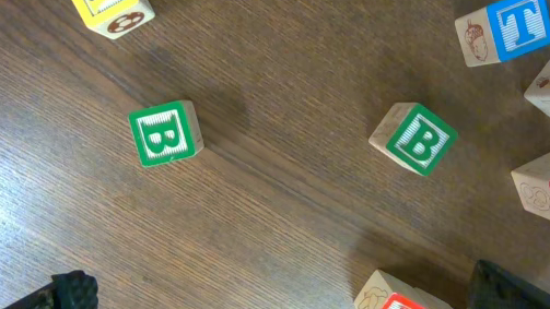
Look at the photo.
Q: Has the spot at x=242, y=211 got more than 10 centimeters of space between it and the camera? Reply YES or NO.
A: YES.
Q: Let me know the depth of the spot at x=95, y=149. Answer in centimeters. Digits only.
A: 21.8
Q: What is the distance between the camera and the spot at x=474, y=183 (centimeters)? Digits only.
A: 23.0
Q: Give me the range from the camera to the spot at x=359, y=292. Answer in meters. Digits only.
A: 0.238
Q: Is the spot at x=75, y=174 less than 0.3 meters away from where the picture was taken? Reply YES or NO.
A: YES.
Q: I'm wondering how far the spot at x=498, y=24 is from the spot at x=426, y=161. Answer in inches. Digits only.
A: 3.1
